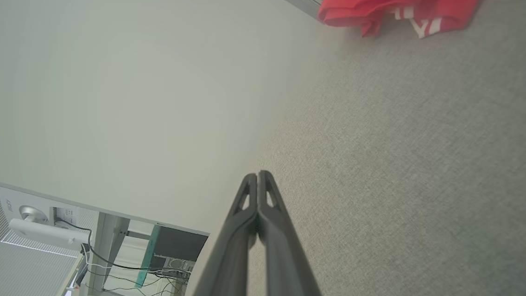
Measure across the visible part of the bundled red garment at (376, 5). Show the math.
Real span ≈ 13.2 cm
Edge pixels: (321, 5), (474, 5)
Apparent span = 474 - 321 = 153 px
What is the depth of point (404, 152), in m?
0.164
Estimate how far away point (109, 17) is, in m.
0.595
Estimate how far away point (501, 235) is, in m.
0.104
